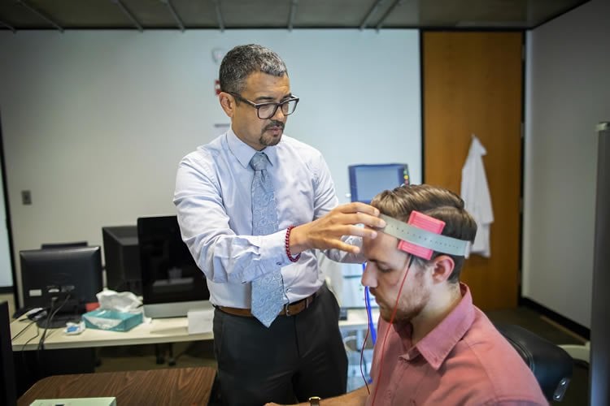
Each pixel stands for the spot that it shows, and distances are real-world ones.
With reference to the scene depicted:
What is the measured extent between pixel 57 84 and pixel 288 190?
3.17 m

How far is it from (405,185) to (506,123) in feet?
11.2

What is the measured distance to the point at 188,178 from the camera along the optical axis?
4.37 ft

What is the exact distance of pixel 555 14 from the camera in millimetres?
3473

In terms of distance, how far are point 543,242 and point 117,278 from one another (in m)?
3.77

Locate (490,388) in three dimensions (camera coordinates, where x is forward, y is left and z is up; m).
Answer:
(0.82, -0.39, -0.39)

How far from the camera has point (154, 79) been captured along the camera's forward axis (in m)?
3.59

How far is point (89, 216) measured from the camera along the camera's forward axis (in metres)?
3.67

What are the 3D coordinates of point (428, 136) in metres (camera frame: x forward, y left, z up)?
(3.85, -1.22, 0.66)

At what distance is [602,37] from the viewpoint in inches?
122

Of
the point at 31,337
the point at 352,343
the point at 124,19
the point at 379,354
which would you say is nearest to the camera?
the point at 379,354

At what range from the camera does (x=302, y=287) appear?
147 centimetres

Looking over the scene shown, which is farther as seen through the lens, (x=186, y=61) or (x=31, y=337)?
(x=186, y=61)

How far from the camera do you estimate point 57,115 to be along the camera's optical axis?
11.7 feet

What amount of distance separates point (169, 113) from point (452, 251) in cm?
327

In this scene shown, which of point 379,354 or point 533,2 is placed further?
point 533,2

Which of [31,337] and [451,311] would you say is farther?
[31,337]

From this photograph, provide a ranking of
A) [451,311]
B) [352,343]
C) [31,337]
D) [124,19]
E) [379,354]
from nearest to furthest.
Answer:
[451,311] < [379,354] < [31,337] < [352,343] < [124,19]

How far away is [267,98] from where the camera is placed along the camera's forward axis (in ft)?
4.36

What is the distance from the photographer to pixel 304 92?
12.2ft

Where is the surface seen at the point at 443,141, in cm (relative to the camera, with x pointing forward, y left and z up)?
(387, -138, 61)

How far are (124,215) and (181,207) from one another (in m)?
2.74

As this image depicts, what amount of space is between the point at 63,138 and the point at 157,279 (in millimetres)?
2337
